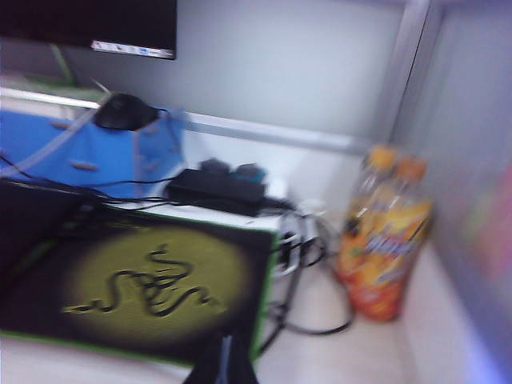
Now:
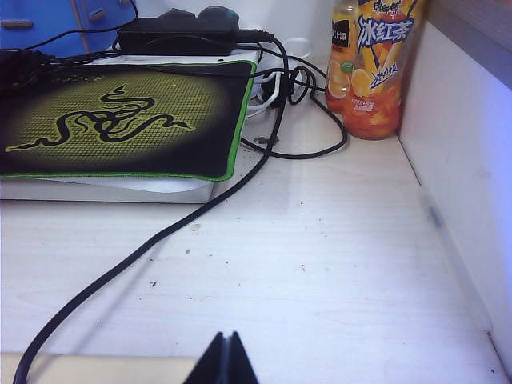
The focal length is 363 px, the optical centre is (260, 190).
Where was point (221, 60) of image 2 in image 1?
[249, 223]
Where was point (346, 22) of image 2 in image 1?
[360, 218]
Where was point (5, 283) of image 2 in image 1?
out of view
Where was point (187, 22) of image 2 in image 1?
[225, 184]
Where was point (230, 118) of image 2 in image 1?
[256, 300]
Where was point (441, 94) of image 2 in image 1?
[436, 314]
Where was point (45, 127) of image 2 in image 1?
[98, 286]
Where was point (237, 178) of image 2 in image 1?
hidden
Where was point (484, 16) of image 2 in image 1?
[473, 277]
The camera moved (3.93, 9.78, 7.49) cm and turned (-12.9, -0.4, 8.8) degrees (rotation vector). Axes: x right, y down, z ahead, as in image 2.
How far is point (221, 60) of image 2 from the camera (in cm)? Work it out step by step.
Same point in image 1: (249, 223)
Lens distortion: small
Corrected for the turn = (249, 223) rotated by (12.9, 0.4, -8.8) degrees = (250, 142)
Shift in y = 142 - 60 = 82 px
Pixels from centre = 142 - 190 = -48 px
Depth = (focal length × move down - pixels from centre × move ahead) / shift = (363 × 9.78 - (-48) × 7.49) / 82 = (3550.14 - (-359.52)) / 82 = 3909.66 / 82 = 47.7 cm
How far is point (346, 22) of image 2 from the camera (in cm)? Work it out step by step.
Same point in image 1: (360, 218)
Lens distortion: small
Corrected for the turn = (360, 218) rotated by (12.9, 0.4, -8.8) degrees = (361, 120)
Shift in y = 120 - 22 = 98 px
Pixels from centre = 120 - 190 = -70 px
Depth = (focal length × move down - pixels from centre × move ahead) / shift = (363 × 9.78 - (-70) × 7.49) / 98 = (3550.14 - (-524.3)) / 98 = 4074.44 / 98 = 41.6 cm
